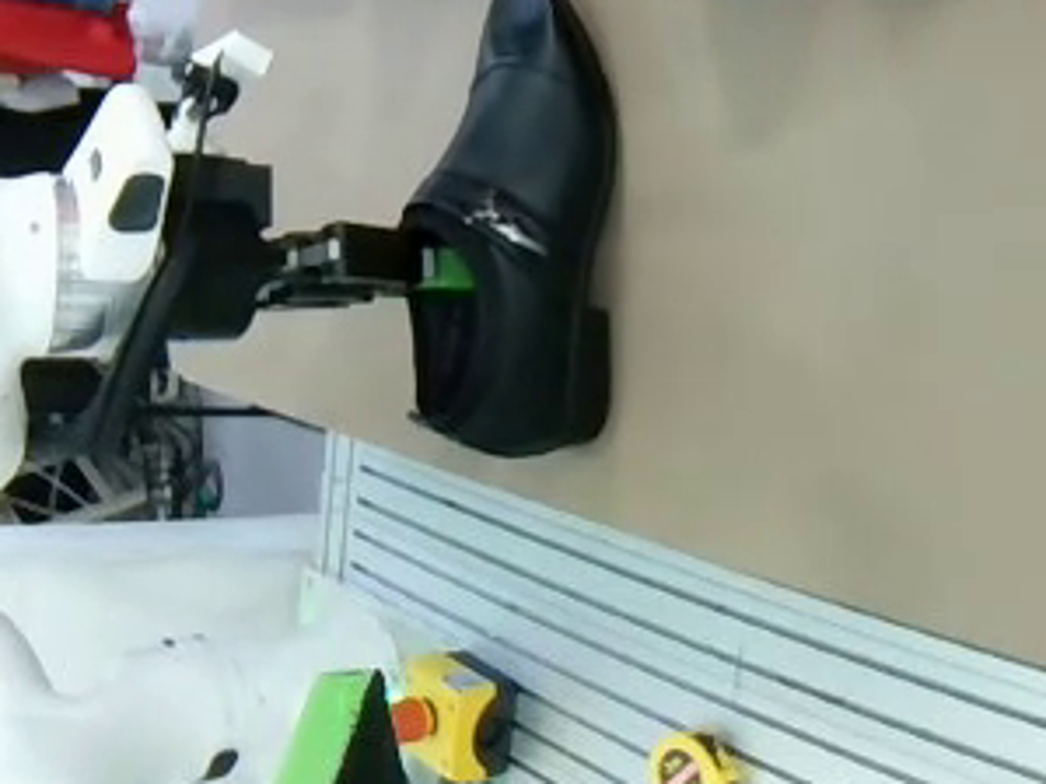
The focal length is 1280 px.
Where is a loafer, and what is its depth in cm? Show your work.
Position in the image: (509, 351)
Edges: (407, 208), (603, 214)
Apparent span = sqrt((603 - 407)^2 + (214 - 208)^2) = 196 px
Physical span: about 10.4 cm
Distance = focal length * physical span / apparent span = 1280 * 10.4 / 196 = 67.9 cm
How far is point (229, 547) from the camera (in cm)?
213.0
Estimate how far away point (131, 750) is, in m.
0.850
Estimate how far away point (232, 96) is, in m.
0.607
